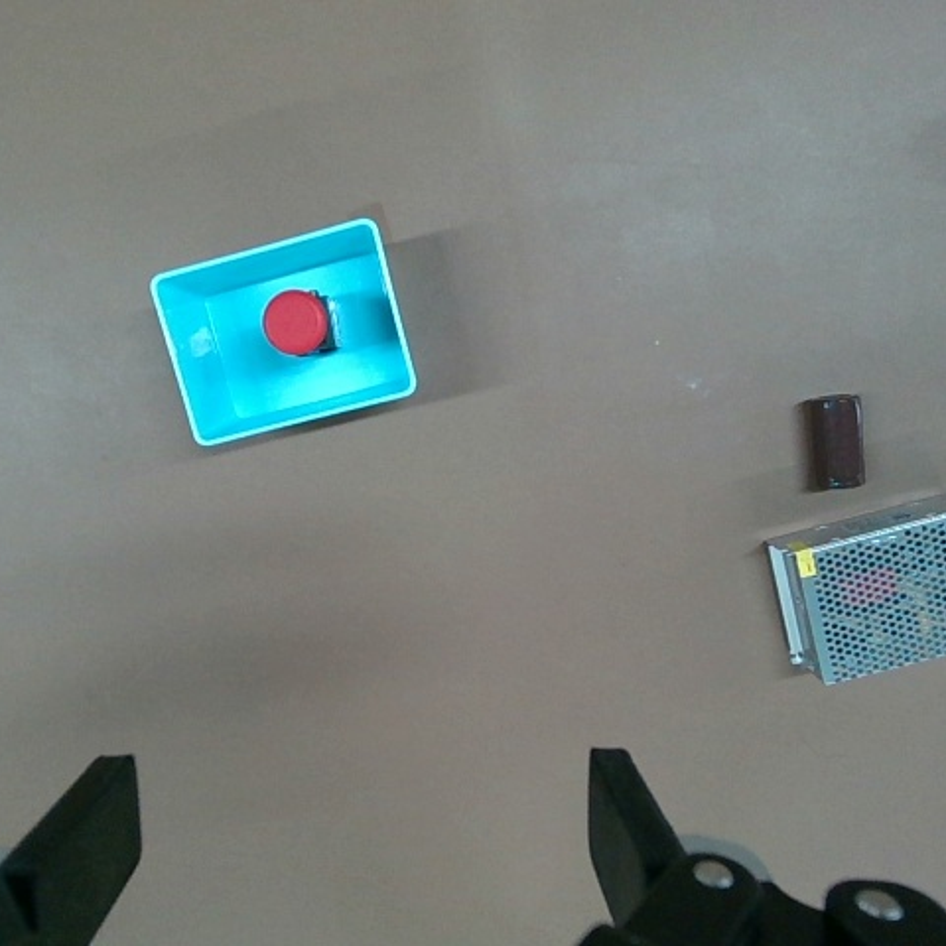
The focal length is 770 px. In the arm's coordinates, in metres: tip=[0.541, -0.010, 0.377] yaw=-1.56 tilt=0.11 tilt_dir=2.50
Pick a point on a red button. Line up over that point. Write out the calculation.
Red button: at (298, 320)
Where the gripper would land: (437, 473)
Error right in the image ≈ -0.078 m
Error up in the image ≈ 0.107 m
Image right, in the arm's axes = (cos(yaw), sin(yaw)) = (cos(-1.56), sin(-1.56)) = (0.011, -1.000)
Image up, in the arm's axes = (-sin(yaw), cos(yaw)) = (1.000, 0.011)
Move = error right × image right + error up × image up = -0.078 × (0.011, -1.000) + 0.107 × (1.000, 0.011) = (0.106, 0.079) m
Goal = tip + move = (0.541, -0.010) + (0.106, 0.079) = (0.647, 0.069) m
Distance to move = √(0.106² + 0.079²) = 0.132 m
Lined up before the move (within 0.02 m)? 0.132 ≥ 0.02, so no
